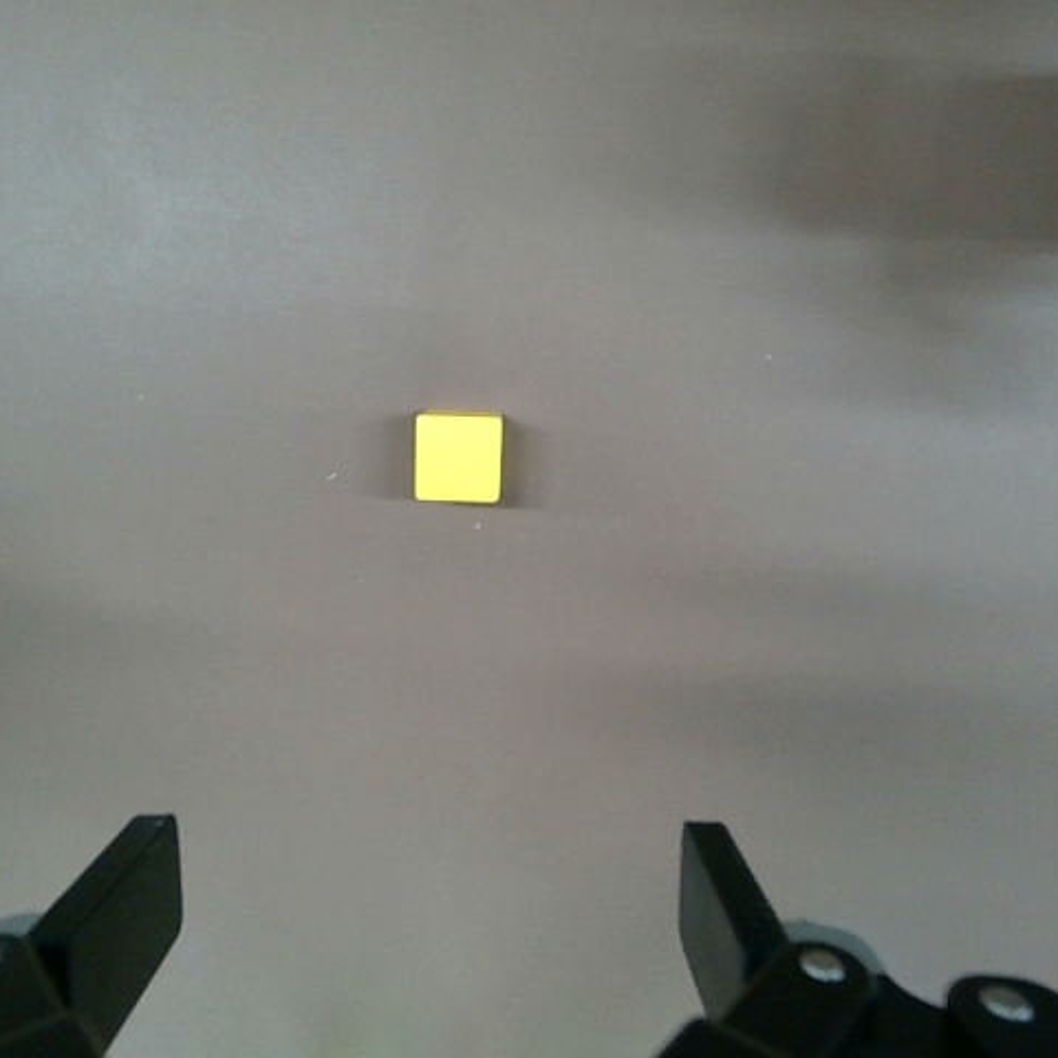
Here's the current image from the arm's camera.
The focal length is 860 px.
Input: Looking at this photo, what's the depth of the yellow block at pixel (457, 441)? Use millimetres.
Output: That's 495 mm.
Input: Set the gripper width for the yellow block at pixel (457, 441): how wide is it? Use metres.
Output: Somewhere near 0.050 m.
